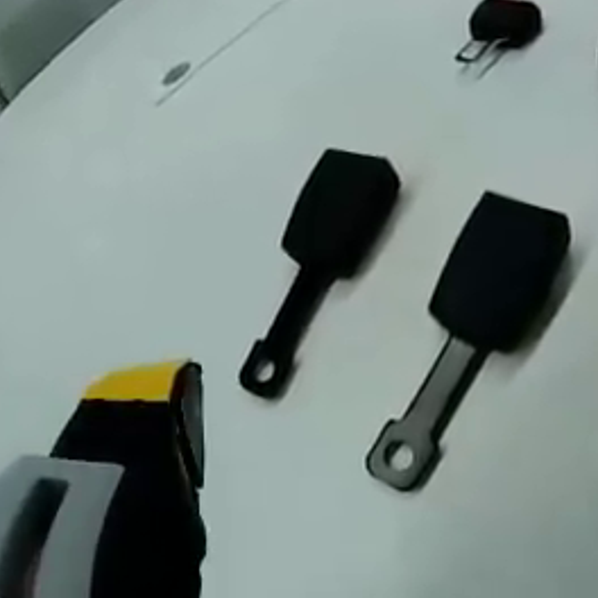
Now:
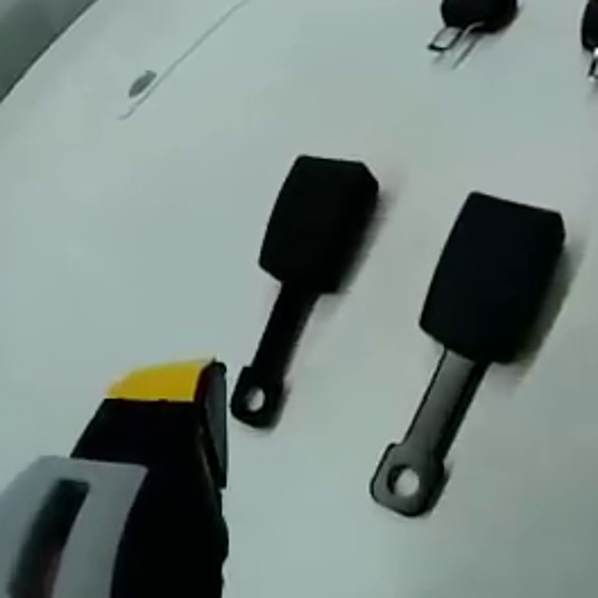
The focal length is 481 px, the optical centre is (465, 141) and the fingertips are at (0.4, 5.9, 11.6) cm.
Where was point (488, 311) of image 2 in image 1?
[493, 302]
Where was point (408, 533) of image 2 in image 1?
[400, 507]
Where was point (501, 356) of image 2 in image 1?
[502, 345]
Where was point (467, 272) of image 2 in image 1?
[476, 265]
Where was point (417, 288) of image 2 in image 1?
[429, 277]
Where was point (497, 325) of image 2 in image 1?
[500, 315]
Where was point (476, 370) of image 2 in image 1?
[477, 357]
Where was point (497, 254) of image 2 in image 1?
[505, 250]
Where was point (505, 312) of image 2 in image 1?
[509, 304]
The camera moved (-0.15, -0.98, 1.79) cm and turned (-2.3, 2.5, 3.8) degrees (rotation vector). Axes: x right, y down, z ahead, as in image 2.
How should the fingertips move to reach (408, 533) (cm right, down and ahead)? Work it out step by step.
Match in image 1: (400, 507)
Lens distortion: too large to triangulate
Depth: about 15.9 cm
Right of the camera: about -2.5 cm
Down from the camera: about 17.3 cm
Offset = (right, down, depth) - fingertips = (-2.5, 17.3, 15.9) - (0.4, 5.9, 11.6) = (-2.9, 11.4, 4.3) cm
Is that point where the fingertips would close? no
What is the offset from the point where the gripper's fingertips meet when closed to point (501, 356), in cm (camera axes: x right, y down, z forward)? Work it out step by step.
Match in image 1: (502, 345)
Lens distortion: too large to triangulate
Depth: about 19.1 cm
Right of the camera: about 1.5 cm
Down from the camera: about 9.2 cm
Offset = (right, down, depth) - fingertips = (1.5, 9.2, 19.1) - (0.4, 5.9, 11.6) = (1.1, 3.3, 7.5) cm
Is that point where the fingertips would close? no
